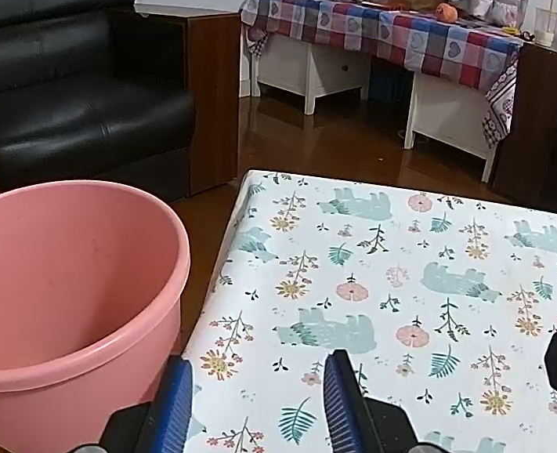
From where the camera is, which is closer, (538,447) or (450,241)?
(538,447)

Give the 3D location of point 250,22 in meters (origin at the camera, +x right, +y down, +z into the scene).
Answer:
(-0.127, -0.974, 2.159)

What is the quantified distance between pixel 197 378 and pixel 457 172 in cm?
166.1

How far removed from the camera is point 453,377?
0.28 meters

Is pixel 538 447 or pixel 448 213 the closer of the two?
pixel 538 447

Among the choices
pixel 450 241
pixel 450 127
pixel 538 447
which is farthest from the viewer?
pixel 450 127

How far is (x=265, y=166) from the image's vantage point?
5.540 feet

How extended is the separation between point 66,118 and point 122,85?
0.25 metres

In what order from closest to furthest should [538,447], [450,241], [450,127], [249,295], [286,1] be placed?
[538,447] → [249,295] → [450,241] → [450,127] → [286,1]

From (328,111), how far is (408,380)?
2.05 meters

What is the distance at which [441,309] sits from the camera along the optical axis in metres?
0.34

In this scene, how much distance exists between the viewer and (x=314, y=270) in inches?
14.61

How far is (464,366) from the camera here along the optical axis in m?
0.29

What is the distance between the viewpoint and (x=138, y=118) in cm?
117.0

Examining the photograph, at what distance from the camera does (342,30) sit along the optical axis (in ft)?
6.03

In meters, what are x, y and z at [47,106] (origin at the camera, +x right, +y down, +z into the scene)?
(-0.603, -0.321, 1.138)

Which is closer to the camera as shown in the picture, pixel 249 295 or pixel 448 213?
pixel 249 295

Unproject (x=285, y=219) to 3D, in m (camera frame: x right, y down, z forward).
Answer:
(0.006, -0.006, 0.425)

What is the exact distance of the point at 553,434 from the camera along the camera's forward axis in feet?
0.79

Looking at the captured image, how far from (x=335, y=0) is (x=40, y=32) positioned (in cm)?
123.9

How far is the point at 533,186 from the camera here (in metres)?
1.45

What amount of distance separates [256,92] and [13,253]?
2.13 metres

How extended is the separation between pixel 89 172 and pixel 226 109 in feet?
1.46
